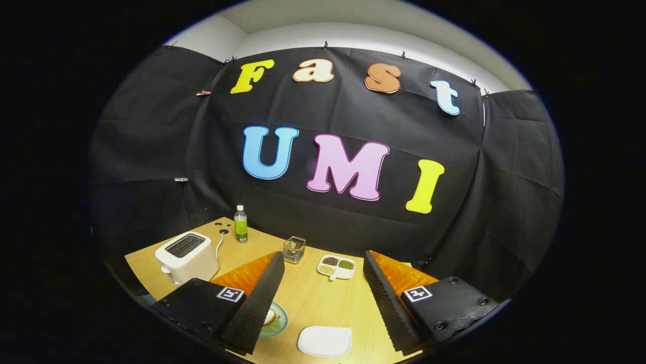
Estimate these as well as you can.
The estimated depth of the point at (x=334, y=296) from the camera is 46.2 cm.
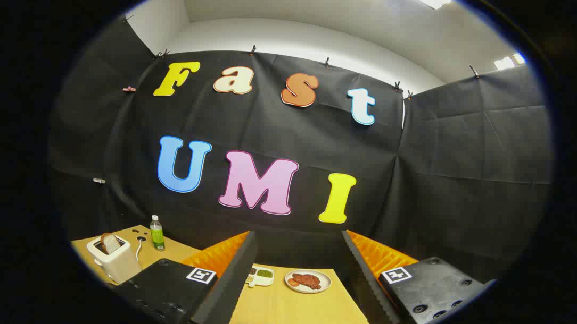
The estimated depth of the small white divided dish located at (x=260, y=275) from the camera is 57.7 cm.
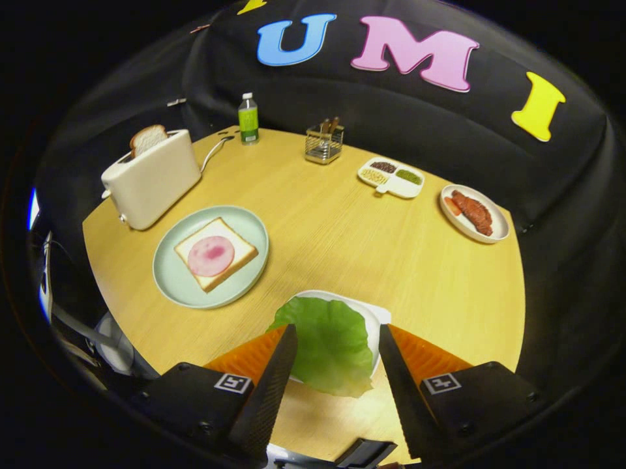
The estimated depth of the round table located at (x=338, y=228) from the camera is 38.8 cm.
